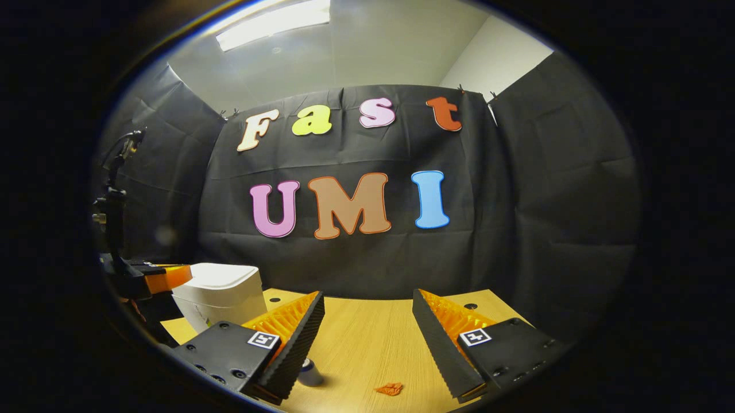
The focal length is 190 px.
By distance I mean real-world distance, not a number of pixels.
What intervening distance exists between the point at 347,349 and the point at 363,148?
0.918 metres

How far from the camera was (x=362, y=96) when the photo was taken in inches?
34.71

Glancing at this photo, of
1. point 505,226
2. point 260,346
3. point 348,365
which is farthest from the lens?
point 505,226

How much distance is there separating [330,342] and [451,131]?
1.159 m

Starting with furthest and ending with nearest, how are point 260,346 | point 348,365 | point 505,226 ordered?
point 505,226, point 348,365, point 260,346

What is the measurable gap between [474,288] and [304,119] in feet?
4.504

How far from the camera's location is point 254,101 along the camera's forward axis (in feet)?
3.859

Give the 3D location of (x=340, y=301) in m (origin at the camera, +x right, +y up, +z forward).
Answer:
(-0.100, -0.386, 0.775)

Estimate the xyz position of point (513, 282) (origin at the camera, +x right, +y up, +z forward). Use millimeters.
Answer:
(773, -336, 693)

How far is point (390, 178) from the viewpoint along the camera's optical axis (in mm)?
813

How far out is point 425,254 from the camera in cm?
77.4

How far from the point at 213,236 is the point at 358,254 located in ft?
2.892

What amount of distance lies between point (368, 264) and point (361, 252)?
0.065 metres

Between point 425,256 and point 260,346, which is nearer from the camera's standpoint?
point 260,346

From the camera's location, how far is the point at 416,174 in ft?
2.611

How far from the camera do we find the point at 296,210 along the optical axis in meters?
0.857

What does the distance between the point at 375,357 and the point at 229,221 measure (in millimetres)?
1008

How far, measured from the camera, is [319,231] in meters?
0.838

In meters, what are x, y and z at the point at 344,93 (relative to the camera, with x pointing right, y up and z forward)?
(-0.111, 0.921, 0.895)

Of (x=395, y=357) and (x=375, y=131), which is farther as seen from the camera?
(x=375, y=131)

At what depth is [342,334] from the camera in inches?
19.40

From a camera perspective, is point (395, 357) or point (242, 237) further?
point (242, 237)

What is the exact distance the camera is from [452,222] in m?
0.761
